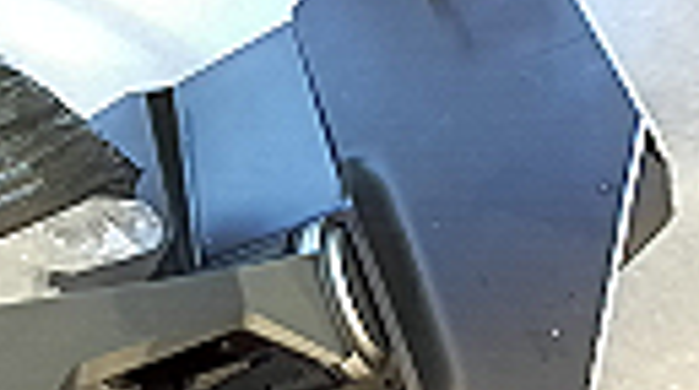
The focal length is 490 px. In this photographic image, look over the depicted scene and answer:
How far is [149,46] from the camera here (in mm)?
877

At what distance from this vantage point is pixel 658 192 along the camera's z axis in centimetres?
37.7

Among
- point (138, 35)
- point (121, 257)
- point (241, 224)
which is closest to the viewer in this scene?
point (121, 257)

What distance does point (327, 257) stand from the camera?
356mm

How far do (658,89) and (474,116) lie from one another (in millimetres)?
354

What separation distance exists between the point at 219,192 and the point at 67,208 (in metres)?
0.245

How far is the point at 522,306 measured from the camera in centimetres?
37.7

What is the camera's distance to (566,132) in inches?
15.34

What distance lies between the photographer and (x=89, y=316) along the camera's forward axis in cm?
18.2

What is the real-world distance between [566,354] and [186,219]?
1.294 ft

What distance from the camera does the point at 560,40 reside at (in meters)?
0.400

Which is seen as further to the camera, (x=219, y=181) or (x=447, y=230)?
(x=219, y=181)

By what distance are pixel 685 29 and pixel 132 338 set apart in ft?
2.305

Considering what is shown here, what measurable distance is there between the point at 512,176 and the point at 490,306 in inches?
4.08

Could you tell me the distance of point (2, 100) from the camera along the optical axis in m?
0.275

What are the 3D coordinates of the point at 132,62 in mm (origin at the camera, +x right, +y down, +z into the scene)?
(-405, -249, 897)

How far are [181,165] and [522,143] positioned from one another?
373 millimetres

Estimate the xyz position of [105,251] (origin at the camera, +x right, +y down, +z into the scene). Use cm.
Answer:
(-16.7, 3.9, 32.6)

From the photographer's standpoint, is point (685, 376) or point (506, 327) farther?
point (685, 376)

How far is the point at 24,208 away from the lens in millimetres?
266

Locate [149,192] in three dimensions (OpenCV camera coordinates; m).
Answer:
(-0.227, -0.003, 0.542)

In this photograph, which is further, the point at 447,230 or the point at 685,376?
the point at 685,376

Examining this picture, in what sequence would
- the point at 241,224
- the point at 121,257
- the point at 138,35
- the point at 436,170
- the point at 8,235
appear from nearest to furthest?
the point at 8,235
the point at 121,257
the point at 436,170
the point at 241,224
the point at 138,35
